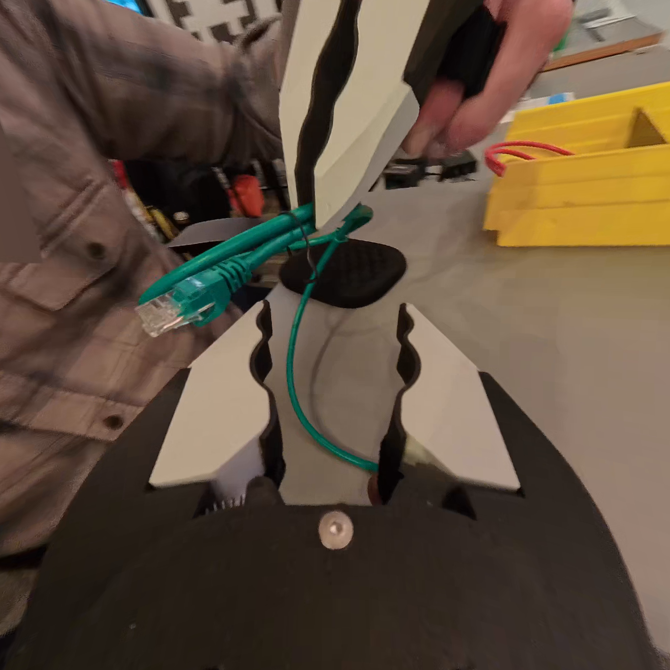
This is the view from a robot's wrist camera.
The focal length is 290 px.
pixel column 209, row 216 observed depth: 153.0 cm
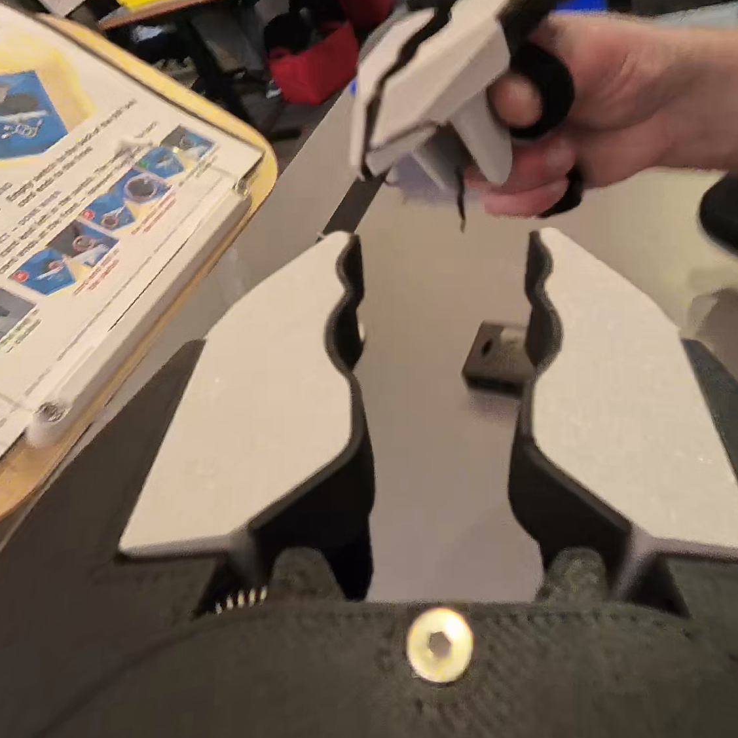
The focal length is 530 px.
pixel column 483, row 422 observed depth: 40.8 cm
